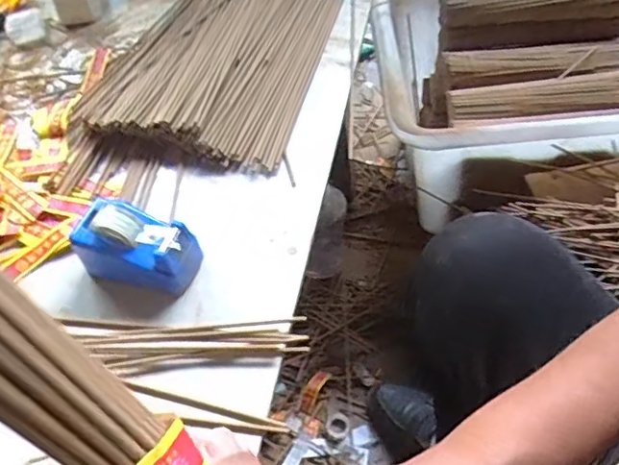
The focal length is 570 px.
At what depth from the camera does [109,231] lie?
0.476m

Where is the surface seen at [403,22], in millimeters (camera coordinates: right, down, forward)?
(169, -378, 1029)

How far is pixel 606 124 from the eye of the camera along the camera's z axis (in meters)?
0.725

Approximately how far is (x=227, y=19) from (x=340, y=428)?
1.907ft

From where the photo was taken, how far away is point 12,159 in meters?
0.605

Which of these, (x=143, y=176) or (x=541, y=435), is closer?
(x=541, y=435)

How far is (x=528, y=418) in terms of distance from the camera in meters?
0.260

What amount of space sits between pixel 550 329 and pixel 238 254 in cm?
26.9

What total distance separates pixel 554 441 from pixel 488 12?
86.8 cm

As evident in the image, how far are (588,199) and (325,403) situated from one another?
0.467 meters

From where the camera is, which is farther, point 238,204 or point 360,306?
point 360,306

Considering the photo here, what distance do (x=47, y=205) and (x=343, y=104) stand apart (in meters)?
0.318

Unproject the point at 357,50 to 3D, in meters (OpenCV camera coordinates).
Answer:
(0.057, -0.219, 0.687)

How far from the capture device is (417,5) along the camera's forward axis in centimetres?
100.3

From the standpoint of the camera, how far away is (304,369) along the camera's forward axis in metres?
0.895

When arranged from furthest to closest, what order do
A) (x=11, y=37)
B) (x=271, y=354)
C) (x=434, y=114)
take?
1. (x=434, y=114)
2. (x=11, y=37)
3. (x=271, y=354)

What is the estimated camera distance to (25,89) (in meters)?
0.682

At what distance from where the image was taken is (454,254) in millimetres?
486

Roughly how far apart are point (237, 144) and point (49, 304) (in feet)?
0.760

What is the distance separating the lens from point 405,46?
1051 mm

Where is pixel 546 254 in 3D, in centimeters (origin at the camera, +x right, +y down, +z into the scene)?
(19.7, 1.8, 47.6)

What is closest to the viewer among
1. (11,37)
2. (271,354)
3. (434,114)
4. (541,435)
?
(541,435)
